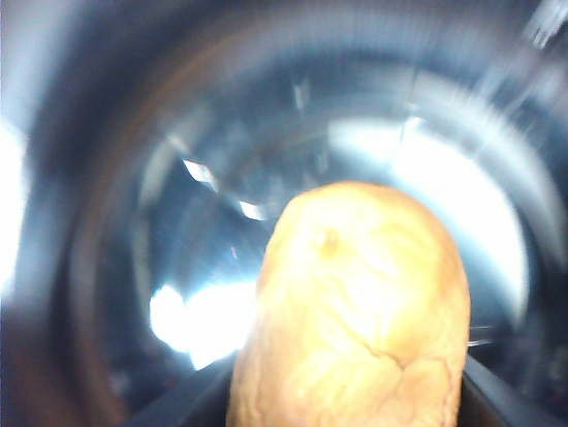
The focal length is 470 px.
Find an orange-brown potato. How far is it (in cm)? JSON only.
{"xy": [347, 379], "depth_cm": 9.5}
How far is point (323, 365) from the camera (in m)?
0.096
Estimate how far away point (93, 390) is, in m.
0.145
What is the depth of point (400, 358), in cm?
9.6
